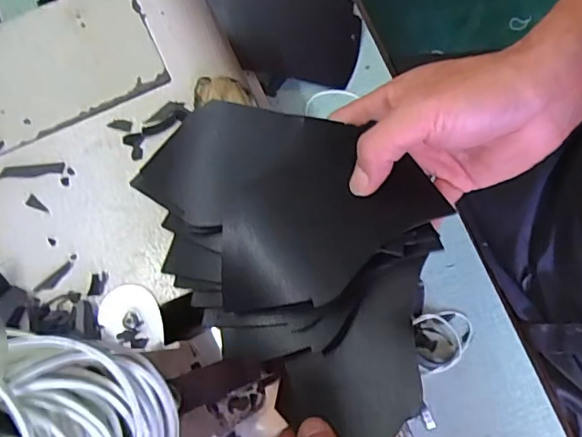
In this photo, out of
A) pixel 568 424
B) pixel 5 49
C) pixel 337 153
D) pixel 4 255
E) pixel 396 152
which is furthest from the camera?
pixel 568 424

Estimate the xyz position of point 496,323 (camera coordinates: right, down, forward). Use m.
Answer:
(0.175, 0.089, 0.425)

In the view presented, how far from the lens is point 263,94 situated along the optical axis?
19.43 inches

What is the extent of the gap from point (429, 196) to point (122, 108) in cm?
20.3

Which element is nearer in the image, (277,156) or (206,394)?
(206,394)

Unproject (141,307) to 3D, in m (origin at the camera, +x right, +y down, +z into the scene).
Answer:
(-0.087, 0.052, 0.310)

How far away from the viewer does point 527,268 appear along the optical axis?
0.438 m

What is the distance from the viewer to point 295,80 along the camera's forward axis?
487 mm

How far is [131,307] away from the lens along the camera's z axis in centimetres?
31.0

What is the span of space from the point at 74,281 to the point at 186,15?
0.192 metres

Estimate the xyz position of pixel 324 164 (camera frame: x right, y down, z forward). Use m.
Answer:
(0.019, -0.030, 0.290)

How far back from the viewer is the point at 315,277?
284 mm

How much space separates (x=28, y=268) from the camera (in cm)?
32.4

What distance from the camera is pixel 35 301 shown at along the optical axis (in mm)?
318

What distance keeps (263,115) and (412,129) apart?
93 millimetres

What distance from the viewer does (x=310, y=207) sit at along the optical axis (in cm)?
28.5

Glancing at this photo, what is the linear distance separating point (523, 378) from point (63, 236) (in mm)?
364

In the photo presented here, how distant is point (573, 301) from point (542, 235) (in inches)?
2.36

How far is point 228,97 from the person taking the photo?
34.4 centimetres

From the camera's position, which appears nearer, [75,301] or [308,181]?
[308,181]

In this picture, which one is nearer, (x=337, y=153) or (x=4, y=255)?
(x=337, y=153)

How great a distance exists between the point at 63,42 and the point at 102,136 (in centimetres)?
7.6

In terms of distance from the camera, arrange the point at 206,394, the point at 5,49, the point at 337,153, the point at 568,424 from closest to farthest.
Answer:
the point at 206,394 → the point at 337,153 → the point at 5,49 → the point at 568,424
